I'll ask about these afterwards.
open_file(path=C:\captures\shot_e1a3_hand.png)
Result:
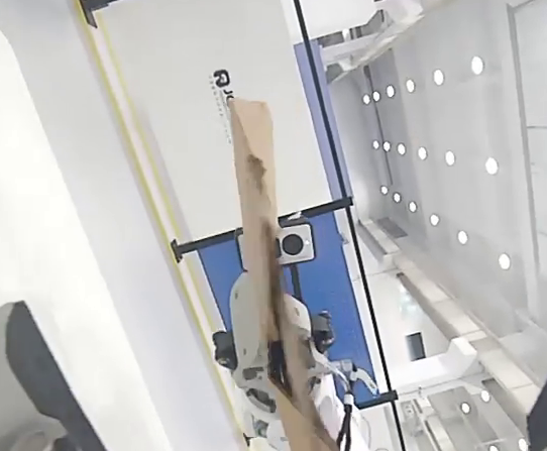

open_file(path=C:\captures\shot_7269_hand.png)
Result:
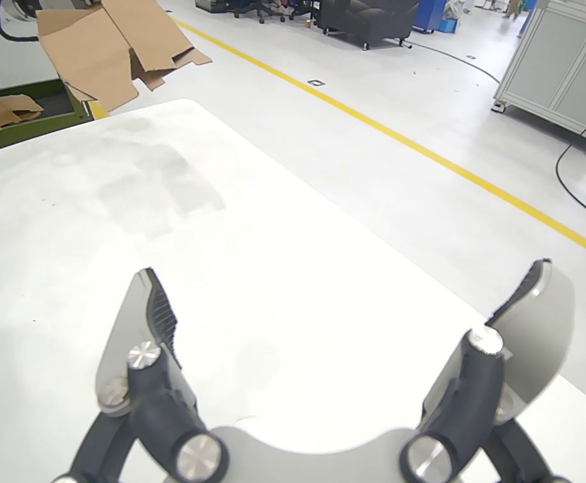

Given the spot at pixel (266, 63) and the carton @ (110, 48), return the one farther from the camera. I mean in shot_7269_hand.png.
the spot at pixel (266, 63)

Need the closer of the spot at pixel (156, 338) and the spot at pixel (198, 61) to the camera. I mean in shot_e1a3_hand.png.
the spot at pixel (156, 338)

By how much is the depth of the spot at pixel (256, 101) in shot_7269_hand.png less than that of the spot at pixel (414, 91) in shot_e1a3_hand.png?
5.20 m

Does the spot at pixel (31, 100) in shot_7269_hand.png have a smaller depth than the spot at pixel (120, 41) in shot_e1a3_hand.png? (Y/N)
Y

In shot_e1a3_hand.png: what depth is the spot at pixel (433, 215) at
7.71 m

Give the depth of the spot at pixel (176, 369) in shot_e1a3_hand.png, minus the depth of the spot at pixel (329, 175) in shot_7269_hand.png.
0.88 m

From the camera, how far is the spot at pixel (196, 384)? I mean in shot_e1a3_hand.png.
2.78 m

